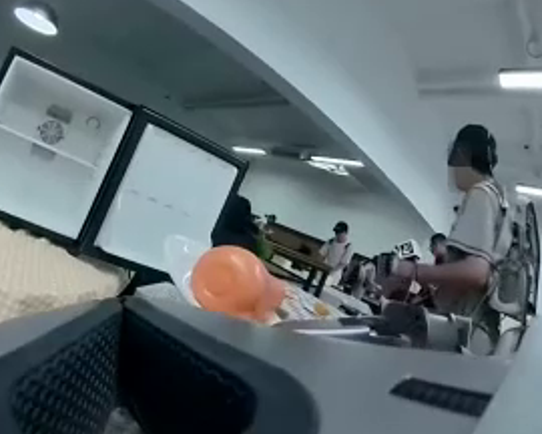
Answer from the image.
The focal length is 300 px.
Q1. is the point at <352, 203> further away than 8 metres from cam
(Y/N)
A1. N

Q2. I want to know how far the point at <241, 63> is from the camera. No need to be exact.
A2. In this image, the depth of the point at <241, 63> is roughly 2.1 metres.

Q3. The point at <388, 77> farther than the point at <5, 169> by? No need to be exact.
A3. The depth of the point at <388, 77> exceeds that of the point at <5, 169> by 2.6 metres.

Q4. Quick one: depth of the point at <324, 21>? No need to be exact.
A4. From the lens, the point at <324, 21> is about 2.4 metres away.

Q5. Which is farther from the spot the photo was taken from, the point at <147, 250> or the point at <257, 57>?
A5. In this photo, of the point at <147, 250> and the point at <257, 57>, the more distant one is the point at <257, 57>.

